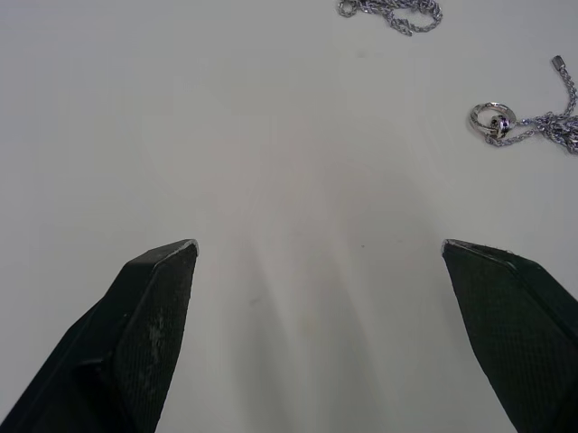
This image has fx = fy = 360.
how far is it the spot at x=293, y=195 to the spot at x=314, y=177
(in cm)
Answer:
~1.3 cm.
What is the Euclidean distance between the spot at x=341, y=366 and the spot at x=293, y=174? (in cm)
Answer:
~8.5 cm.
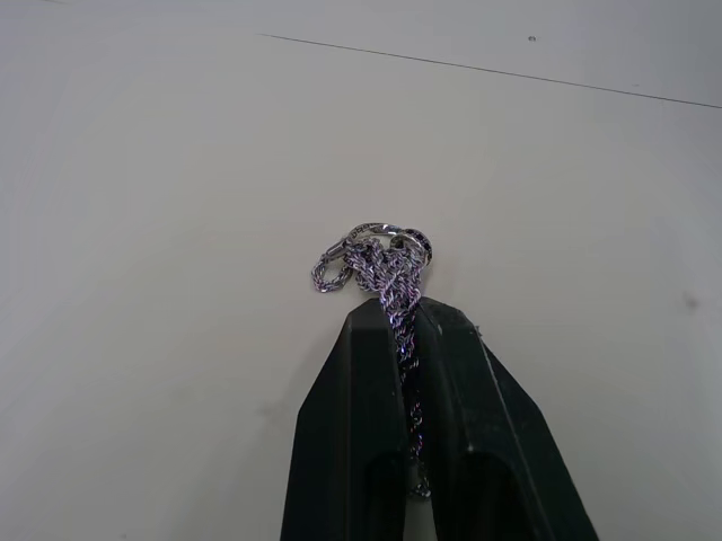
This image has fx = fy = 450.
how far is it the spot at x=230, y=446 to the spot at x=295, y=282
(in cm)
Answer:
~4.0 cm.
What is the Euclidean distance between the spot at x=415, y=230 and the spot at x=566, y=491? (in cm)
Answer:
~6.8 cm.
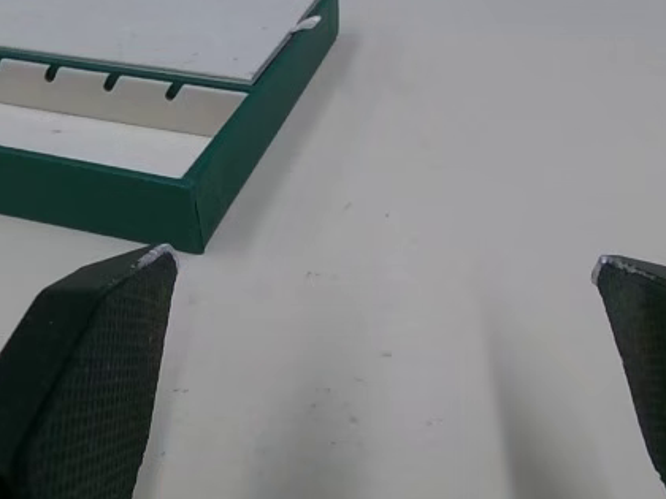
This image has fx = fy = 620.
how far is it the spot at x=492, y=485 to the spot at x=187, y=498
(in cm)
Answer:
~6.0 cm.
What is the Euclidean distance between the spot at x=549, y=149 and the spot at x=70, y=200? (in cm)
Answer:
~15.7 cm.
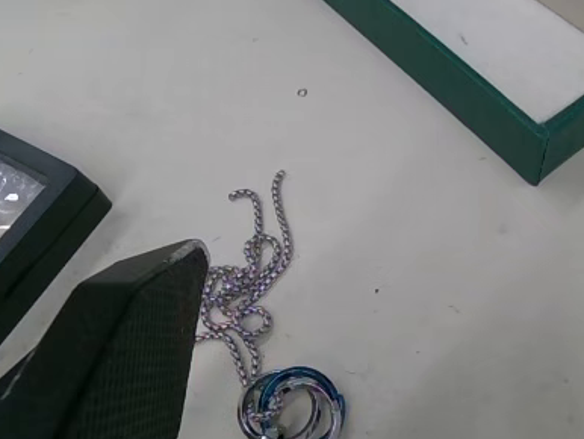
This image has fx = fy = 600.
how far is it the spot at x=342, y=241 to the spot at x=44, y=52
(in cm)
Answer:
~14.9 cm.
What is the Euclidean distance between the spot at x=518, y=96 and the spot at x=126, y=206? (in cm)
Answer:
~12.8 cm.
